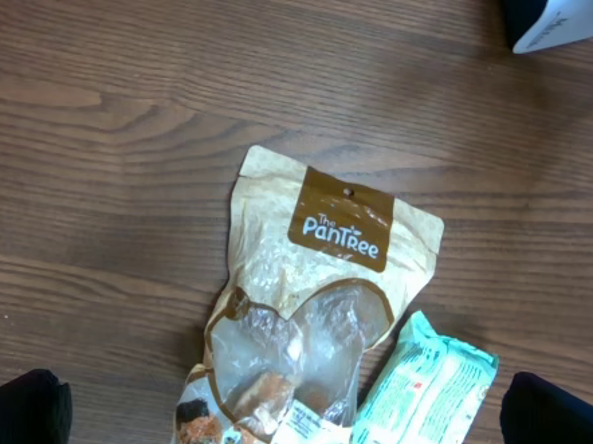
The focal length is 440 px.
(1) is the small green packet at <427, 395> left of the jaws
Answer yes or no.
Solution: No.
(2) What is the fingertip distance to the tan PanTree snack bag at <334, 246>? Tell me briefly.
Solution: 197 millimetres away.
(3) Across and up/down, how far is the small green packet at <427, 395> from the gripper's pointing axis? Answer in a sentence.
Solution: It's 108 millimetres right and 157 millimetres down in the gripper's frame.
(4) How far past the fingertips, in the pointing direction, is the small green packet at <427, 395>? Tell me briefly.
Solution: Around 155 millimetres to go.
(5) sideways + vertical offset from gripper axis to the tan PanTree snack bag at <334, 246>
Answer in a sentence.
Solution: It's 40 millimetres right and 56 millimetres down.
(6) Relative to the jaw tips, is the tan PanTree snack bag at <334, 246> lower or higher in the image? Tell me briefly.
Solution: The tan PanTree snack bag at <334, 246> is higher in the image.
